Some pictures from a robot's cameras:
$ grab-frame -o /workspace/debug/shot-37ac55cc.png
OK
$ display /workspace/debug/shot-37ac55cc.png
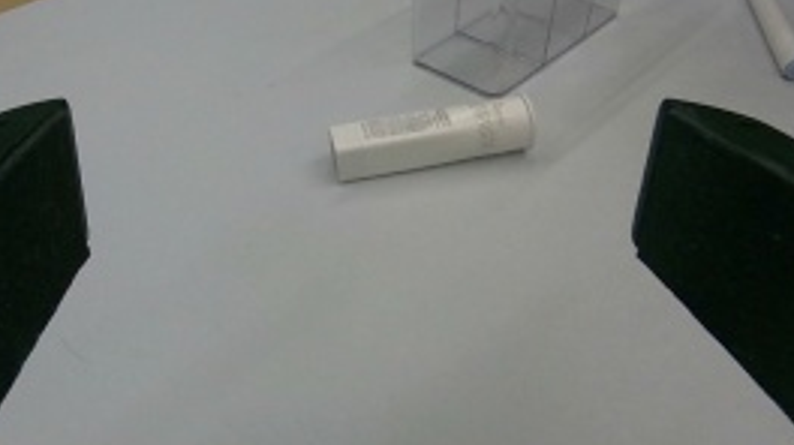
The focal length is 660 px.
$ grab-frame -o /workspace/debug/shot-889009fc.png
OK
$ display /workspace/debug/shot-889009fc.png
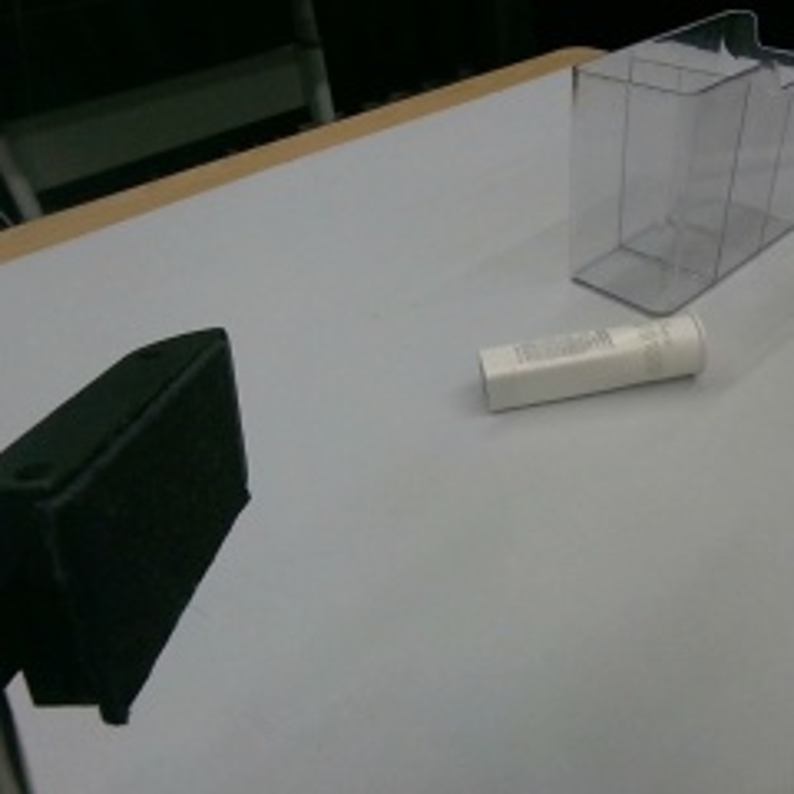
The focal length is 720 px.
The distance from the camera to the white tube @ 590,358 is 281 millimetres.
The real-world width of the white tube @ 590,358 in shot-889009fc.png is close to 24 millimetres.
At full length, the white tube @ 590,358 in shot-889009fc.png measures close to 88 millimetres.
